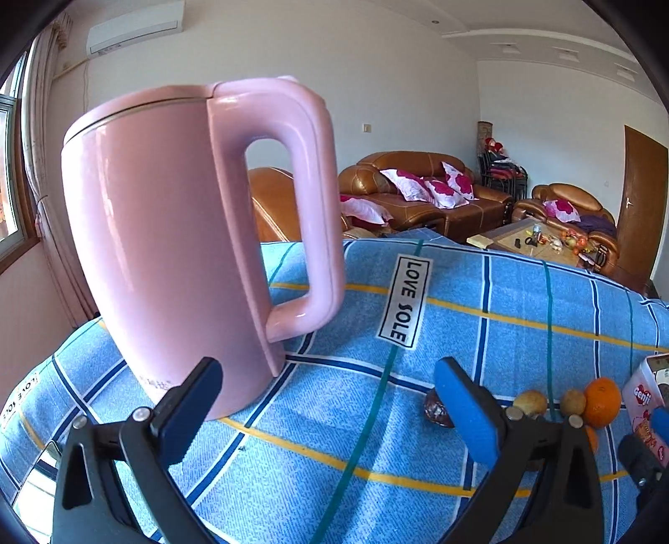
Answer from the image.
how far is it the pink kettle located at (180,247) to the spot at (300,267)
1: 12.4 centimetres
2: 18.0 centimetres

2

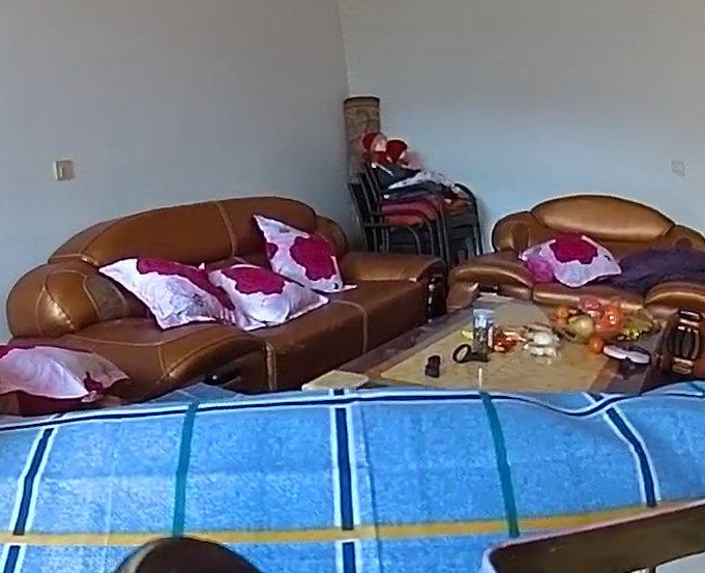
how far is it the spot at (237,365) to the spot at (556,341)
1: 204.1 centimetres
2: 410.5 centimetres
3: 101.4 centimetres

3

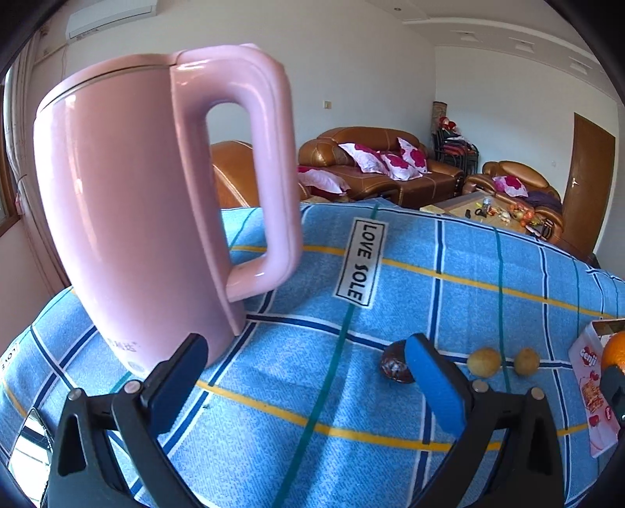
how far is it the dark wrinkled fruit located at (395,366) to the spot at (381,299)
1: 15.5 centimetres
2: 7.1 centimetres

2

